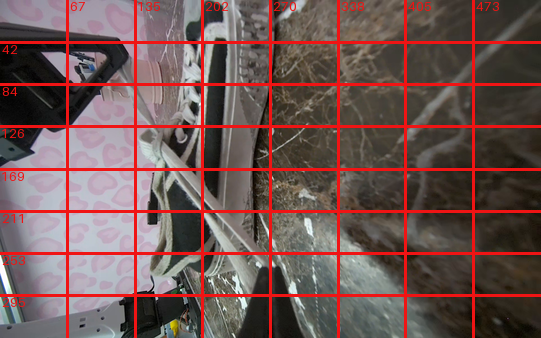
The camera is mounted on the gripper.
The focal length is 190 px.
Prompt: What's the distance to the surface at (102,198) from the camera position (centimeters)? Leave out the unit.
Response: 61.5

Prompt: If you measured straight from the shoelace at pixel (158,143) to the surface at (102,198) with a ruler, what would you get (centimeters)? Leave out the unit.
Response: 68.0

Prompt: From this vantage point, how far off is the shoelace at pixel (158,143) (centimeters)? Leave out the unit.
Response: 13.2

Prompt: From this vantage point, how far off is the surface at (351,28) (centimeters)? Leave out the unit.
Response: 8.6

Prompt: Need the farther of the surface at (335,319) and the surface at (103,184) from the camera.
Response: surface at (103,184)

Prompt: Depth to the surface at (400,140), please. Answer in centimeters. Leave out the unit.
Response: 7.6

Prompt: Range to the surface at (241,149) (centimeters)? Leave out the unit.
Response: 14.1

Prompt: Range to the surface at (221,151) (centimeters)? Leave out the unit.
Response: 13.2

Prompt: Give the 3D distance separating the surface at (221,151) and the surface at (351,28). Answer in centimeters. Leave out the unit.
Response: 9.7

